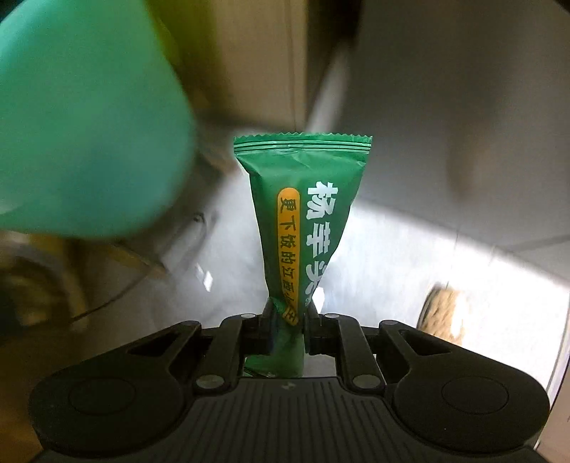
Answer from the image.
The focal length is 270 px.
> Along the viewing direction, how far away is the point at (253,296)? A rough figure will do.
Approximately 54 centimetres.
> Along the viewing direction, how far away is the point at (197,244)? A rough figure will do.
Approximately 55 centimetres.
> Along the viewing direction, how far away is the point at (115,400)? A rough figure will do.
Approximately 4 centimetres.
> Along the viewing direction, how far away is the point at (397,268)? A rough figure will do.
Approximately 52 centimetres.
> Along the viewing direction, how far away is the point at (179,280)? A rough figure will do.
Approximately 55 centimetres.
> Along the viewing direction, how far away is the point at (222,296)? A rough figure will do.
Approximately 54 centimetres.
> How far is it from the point at (115,400) over to the point at (397,268)? A rough figure will do.
Approximately 54 centimetres.
> How far away from the viewer does the point at (126,324) sit? A rough figure will do.
Approximately 54 centimetres.
